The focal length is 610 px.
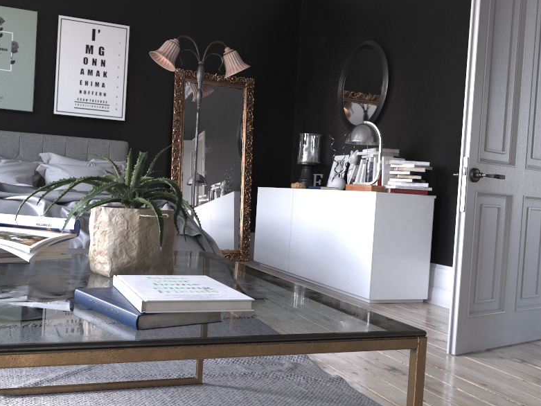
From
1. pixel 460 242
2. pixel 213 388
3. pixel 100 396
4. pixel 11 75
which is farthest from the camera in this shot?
pixel 11 75

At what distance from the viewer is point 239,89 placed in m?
7.37

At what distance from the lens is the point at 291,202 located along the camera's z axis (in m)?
6.16

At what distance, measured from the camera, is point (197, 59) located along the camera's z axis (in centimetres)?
718

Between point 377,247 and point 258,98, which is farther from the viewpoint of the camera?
point 258,98

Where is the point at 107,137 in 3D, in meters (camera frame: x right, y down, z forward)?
(-1.82, -0.73, 6.80)

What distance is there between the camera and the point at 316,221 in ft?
18.5

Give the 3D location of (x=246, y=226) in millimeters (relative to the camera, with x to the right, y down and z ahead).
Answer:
(-282, 277, 7321)

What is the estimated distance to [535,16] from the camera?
3.68 m

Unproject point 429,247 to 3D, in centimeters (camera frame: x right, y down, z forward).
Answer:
(128, 36, 501)

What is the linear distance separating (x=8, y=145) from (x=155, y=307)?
5.75 metres

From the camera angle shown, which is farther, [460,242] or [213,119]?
[213,119]

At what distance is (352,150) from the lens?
5843 mm

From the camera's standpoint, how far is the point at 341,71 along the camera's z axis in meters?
6.70

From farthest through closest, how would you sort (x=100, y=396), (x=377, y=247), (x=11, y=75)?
(x=11, y=75), (x=377, y=247), (x=100, y=396)

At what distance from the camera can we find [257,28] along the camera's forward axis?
24.5 feet

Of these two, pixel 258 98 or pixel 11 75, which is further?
pixel 258 98

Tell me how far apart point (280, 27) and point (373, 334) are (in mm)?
6833

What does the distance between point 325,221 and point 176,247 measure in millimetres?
1689

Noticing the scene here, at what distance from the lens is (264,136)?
24.8 feet

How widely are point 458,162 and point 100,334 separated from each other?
4.30 m

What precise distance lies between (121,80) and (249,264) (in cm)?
251

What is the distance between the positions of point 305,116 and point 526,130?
3943mm
